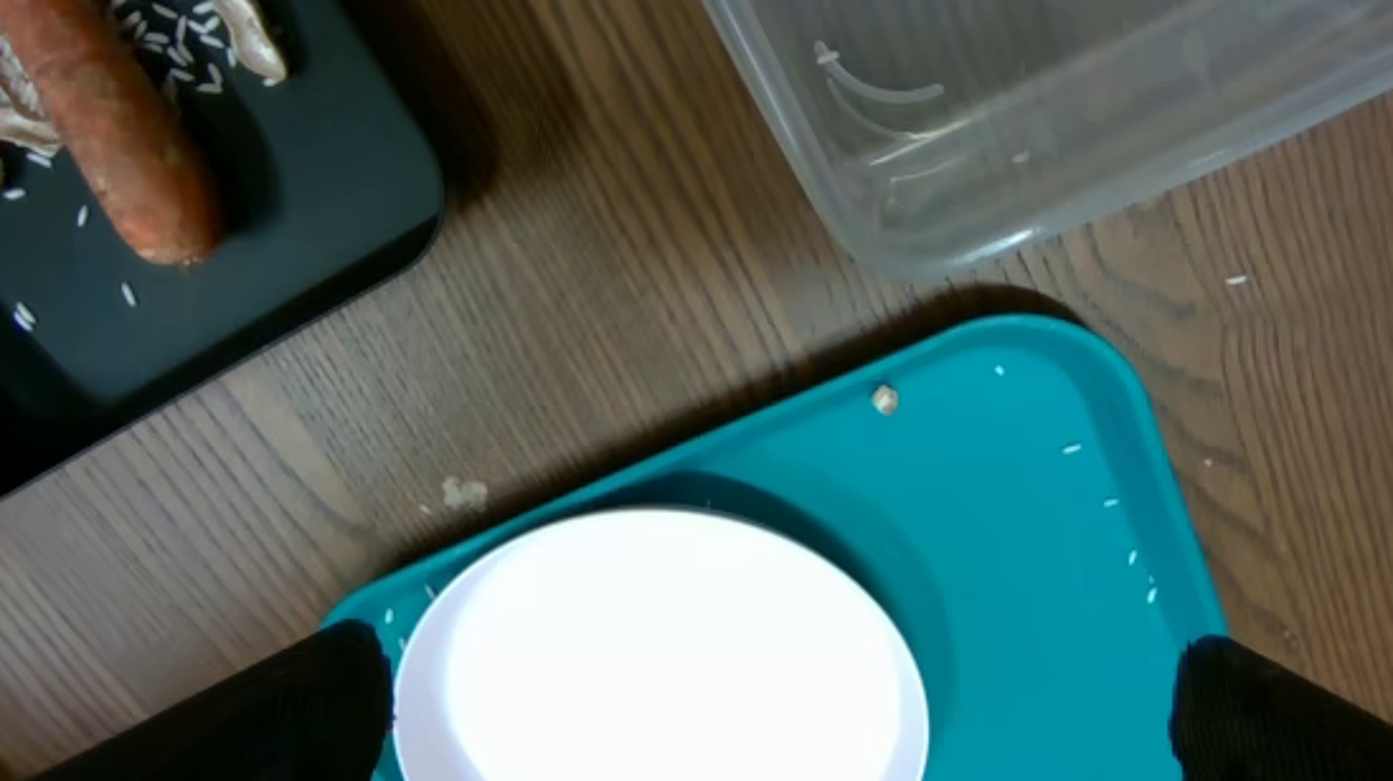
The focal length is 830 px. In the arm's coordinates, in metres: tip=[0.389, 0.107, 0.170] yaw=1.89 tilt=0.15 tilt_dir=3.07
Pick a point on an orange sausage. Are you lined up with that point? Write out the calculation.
Orange sausage: at (117, 130)
Spot straight below the gripper: (753, 310)
Offset right in the image: about -0.167 m
Offset up in the image: about 0.054 m
Image right, in the arm's axes = (cos(yaw), sin(yaw)) = (cos(1.89), sin(1.89)) = (-0.314, 0.949)
Image up, in the arm's axes = (-sin(yaw), cos(yaw)) = (-0.949, -0.314)
Move = offset right * image right + offset up * image up = -0.167 * (-0.314, 0.949) + 0.054 * (-0.949, -0.314) = (0.001, -0.175) m
Goal = tip + move = (0.389, 0.107) + (0.001, -0.175) = (0.390, -0.068) m
Length of the move = sqrt(0.001^2 + (-0.175)^2) = 0.175 m
Lined up (within 0.02 m)? 0.175 >= 0.02, so no
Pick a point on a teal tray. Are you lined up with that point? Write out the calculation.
Teal tray: at (988, 500)
Spot straight below the gripper: (753, 310)
Offset right in the image: about 0.080 m
Offset up in the image: about -0.066 m
Image right, in the arm's axes = (cos(yaw), sin(yaw)) = (cos(1.89), sin(1.89)) = (-0.314, 0.949)
Image up, in the arm's axes = (-sin(yaw), cos(yaw)) = (-0.949, -0.314)
Move = offset right * image right + offset up * image up = 0.080 * (-0.314, 0.949) + (-0.066) * (-0.949, -0.314) = (0.038, 0.097) m
Goal = tip + move = (0.389, 0.107) + (0.038, 0.097) = (0.427, 0.204) m
Length of the move = sqrt(0.038^2 + 0.097^2) = 0.104 m
Lined up (within 0.02 m)? 0.104 >= 0.02, so no
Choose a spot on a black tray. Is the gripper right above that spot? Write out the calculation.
Black tray: at (315, 150)
Spot straight below the gripper: (753, 310)
Offset right in the image: about -0.128 m
Offset up in the image: about 0.049 m
Image right, in the arm's axes = (cos(yaw), sin(yaw)) = (cos(1.89), sin(1.89)) = (-0.314, 0.949)
Image up, in the arm's axes = (-sin(yaw), cos(yaw)) = (-0.949, -0.314)
Move = offset right * image right + offset up * image up = -0.128 * (-0.314, 0.949) + 0.049 * (-0.949, -0.314) = (-0.006, -0.137) m
Goal = tip + move = (0.389, 0.107) + (-0.006, -0.137) = (0.383, -0.030) m
Length of the move = sqrt((-0.006)^2 + (-0.137)^2) = 0.137 m
Lined up (within 0.02 m)? 0.137 >= 0.02, so no
